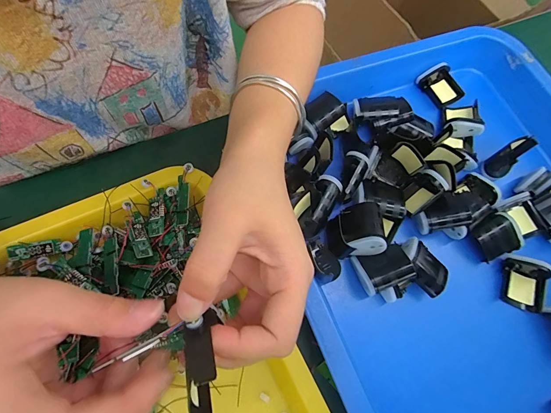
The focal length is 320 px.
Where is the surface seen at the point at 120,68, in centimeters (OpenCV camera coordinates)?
(-11.1, -9.8, 22.6)

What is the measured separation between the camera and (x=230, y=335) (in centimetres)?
14.7

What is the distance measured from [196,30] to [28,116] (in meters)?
0.146

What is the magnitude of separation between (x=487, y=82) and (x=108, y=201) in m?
0.427

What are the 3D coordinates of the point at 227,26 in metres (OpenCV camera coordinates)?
(-0.040, -0.146, 0.260)

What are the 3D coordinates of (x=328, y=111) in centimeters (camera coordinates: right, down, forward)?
(5.1, -9.1, 31.2)

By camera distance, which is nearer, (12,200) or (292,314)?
(292,314)

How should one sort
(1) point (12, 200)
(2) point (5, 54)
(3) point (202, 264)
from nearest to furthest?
(3) point (202, 264) → (2) point (5, 54) → (1) point (12, 200)

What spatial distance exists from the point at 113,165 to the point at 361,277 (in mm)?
246

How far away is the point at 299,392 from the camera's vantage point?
0.738 ft

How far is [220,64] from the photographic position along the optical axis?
295mm

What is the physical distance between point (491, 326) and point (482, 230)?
0.083 meters

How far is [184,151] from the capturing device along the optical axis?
0.317 metres

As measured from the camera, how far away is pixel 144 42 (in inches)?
8.78

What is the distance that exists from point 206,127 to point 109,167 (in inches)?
3.95

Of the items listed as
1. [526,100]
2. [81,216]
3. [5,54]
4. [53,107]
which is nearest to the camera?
[5,54]

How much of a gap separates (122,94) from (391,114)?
0.796 feet

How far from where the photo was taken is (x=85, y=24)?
0.194 metres

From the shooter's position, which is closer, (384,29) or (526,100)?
(526,100)

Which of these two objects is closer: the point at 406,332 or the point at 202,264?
the point at 202,264

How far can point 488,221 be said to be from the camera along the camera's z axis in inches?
11.79

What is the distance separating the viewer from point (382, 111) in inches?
12.54

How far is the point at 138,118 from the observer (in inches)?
10.81
